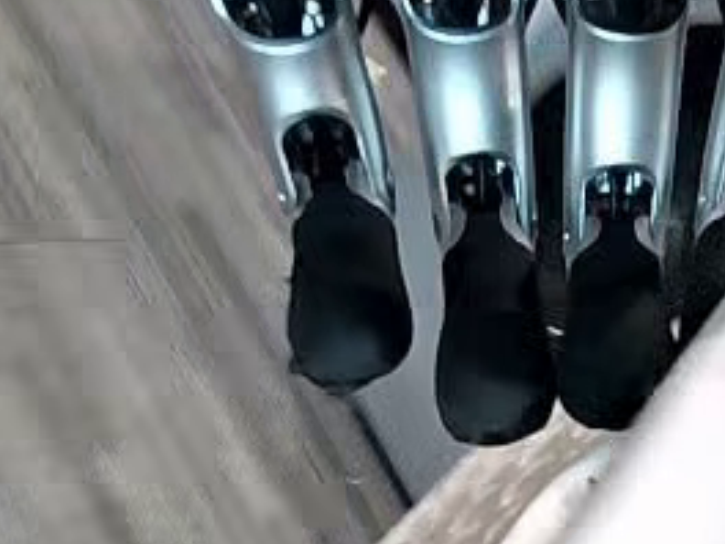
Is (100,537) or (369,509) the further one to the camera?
(369,509)

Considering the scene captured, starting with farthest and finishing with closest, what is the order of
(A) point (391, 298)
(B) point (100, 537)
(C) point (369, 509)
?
1. (C) point (369, 509)
2. (B) point (100, 537)
3. (A) point (391, 298)

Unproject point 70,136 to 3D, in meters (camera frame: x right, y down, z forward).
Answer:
(-0.278, -0.128, 0.996)

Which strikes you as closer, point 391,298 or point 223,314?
point 391,298

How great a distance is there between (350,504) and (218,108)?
0.513m

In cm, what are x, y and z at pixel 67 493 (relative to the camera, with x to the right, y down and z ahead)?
(-23.2, 18.3, 76.5)

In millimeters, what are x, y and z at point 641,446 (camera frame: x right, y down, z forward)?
(27, 17, 81)

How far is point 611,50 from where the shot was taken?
0.110 meters

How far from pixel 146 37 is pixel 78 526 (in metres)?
0.614

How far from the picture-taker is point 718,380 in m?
0.086

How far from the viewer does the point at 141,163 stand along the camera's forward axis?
3.362 ft

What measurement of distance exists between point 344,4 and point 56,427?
73.8 cm

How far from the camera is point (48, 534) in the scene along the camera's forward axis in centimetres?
73.6

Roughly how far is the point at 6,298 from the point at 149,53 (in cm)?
40.2

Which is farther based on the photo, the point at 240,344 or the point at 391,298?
the point at 240,344

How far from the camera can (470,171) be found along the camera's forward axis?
12.7cm

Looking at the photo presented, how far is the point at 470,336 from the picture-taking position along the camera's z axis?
11.4 centimetres

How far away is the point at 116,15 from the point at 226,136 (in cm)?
16.9

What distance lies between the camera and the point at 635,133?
4.48 inches

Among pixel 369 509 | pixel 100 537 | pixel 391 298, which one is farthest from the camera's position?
pixel 369 509

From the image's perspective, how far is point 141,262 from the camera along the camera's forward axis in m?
0.948

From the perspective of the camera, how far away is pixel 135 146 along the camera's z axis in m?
1.036

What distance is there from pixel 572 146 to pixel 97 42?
3.420 ft
